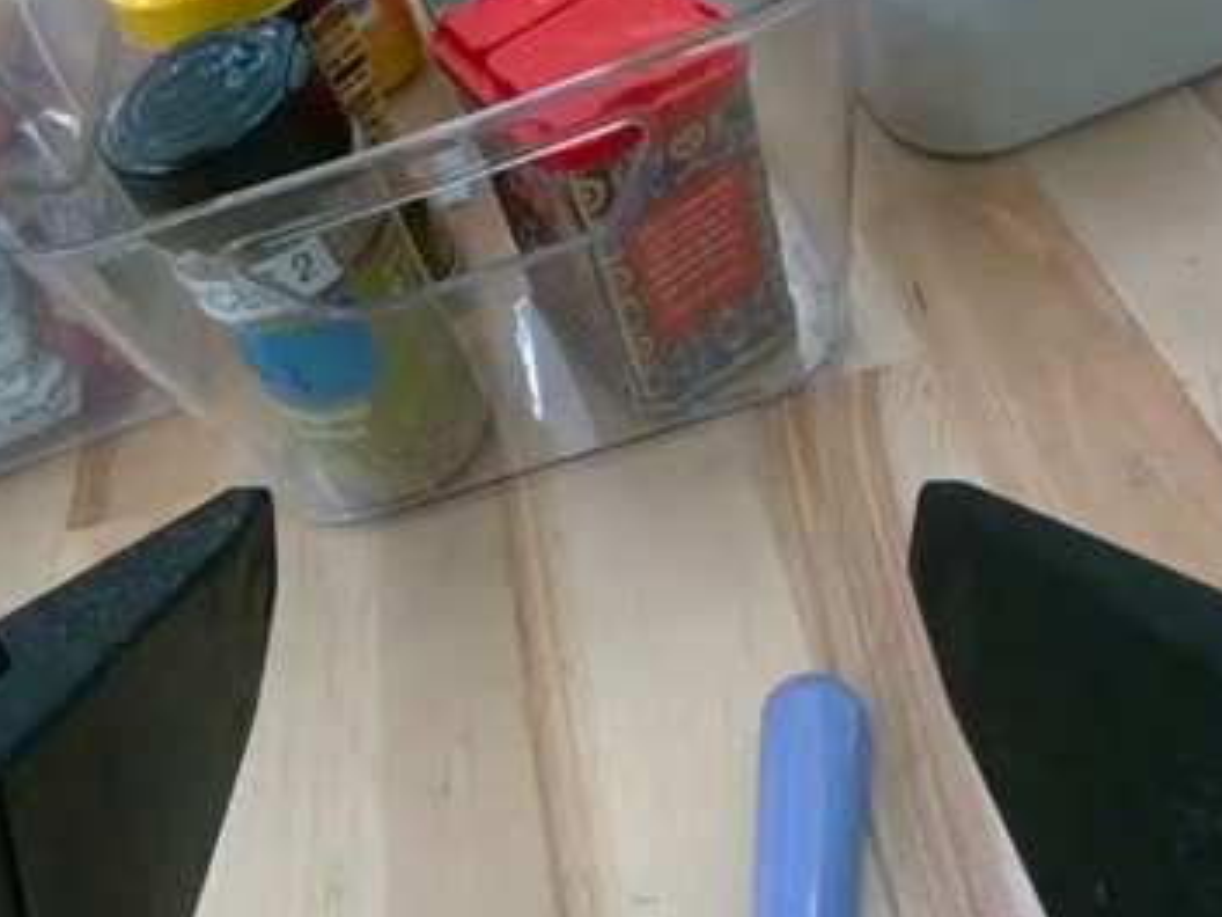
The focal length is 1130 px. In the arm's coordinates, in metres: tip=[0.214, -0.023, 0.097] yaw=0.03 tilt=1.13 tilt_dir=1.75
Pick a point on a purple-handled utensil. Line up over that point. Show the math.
Purple-handled utensil: pixel (814, 776)
Spot straight below the gripper: (753, 879)
Error right in the picture: about 0.012 m
Error up in the picture: about 0.014 m
Picture right, in the arm's axes = (cos(yaw), sin(yaw)) = (cos(0.03), sin(0.03)) = (1.000, 0.030)
Picture up, in the arm's axes = (-sin(yaw), cos(yaw)) = (-0.030, 1.000)
Move = error right * picture right + error up * picture up = 0.012 * (1.000, 0.030) + 0.014 * (-0.030, 1.000) = (0.012, 0.014) m
Target = tip + move = (0.214, -0.023) + (0.012, 0.014) = (0.226, -0.009) m
Length of the move = sqrt(0.012^2 + 0.014^2) = 0.018 m
Lined up to begin with (within 0.02 m)? 0.018 < 0.02, so yes
